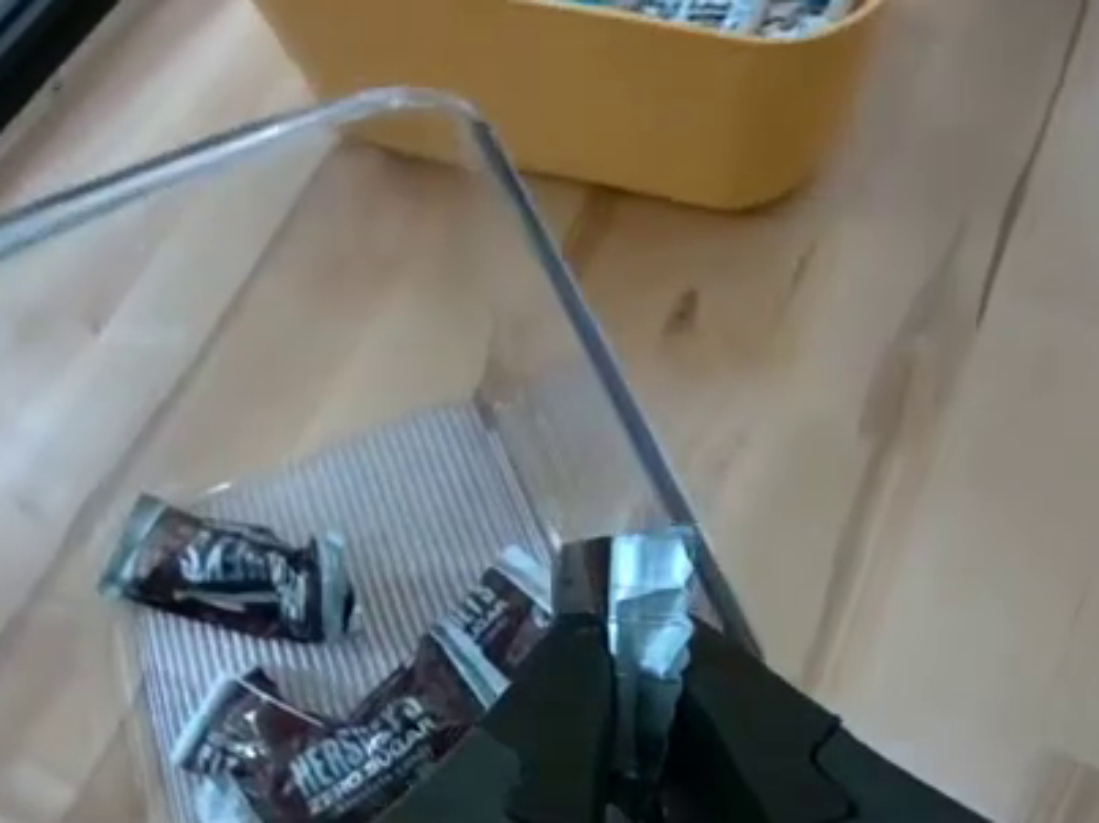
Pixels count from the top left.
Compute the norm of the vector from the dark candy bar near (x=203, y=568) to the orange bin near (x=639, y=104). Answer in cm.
It's about 17.6 cm.
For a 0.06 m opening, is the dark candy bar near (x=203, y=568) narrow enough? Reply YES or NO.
YES.
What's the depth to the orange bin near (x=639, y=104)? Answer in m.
0.246 m or so.
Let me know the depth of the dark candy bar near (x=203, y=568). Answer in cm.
Somewhere near 24.0 cm.
